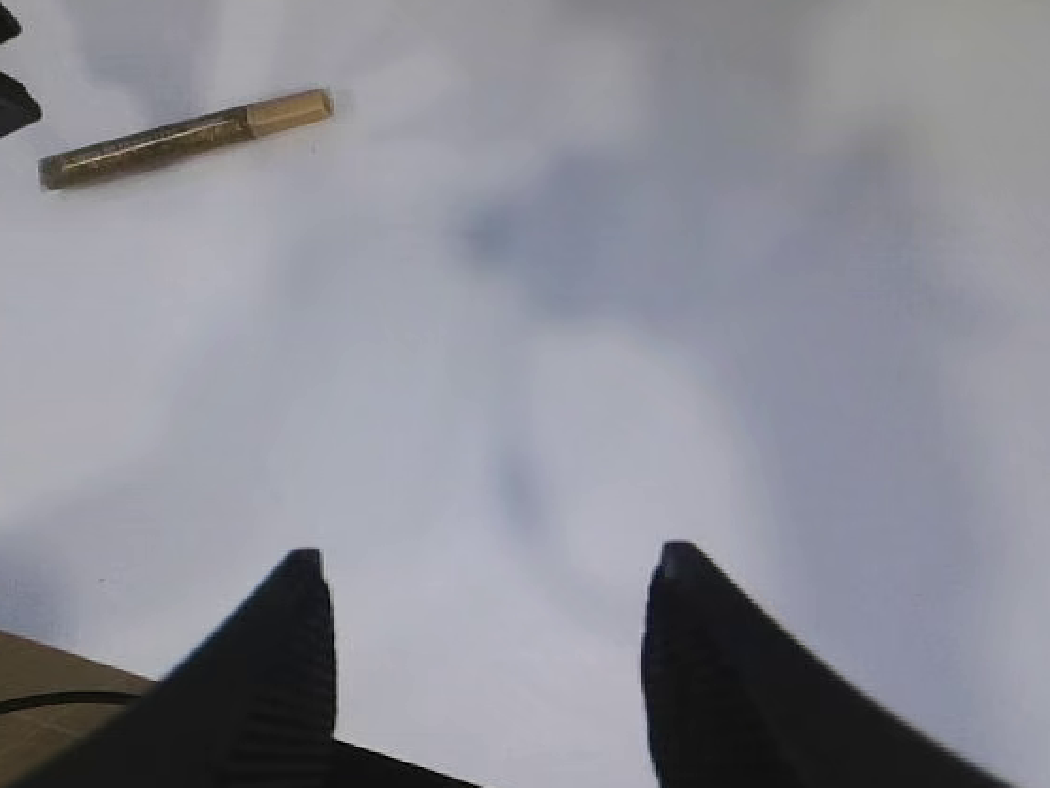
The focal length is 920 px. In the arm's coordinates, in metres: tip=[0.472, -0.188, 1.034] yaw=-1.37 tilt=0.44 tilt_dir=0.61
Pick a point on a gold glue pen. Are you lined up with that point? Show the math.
Gold glue pen: pixel (159, 147)
Where the gripper would land: (588, 427)
Error right in the image ≈ -0.177 m
Error up in the image ≈ 0.116 m
Image right, in the arm's axes = (cos(yaw), sin(yaw)) = (cos(-1.37), sin(-1.37)) = (0.199, -0.980)
Image up, in the arm's axes = (-sin(yaw), cos(yaw)) = (0.980, 0.199)
Move = error right × image right + error up × image up = -0.177 × (0.199, -0.980) + 0.116 × (0.980, 0.199) = (0.078, 0.197) m
Target = tip + move = (0.472, -0.188) + (0.078, 0.197) = (0.550, 0.009) m
Distance to move = √(0.078² + 0.197²) = 0.212 m
Lined up (within 0.02 m)? 0.212 ≥ 0.02, so no
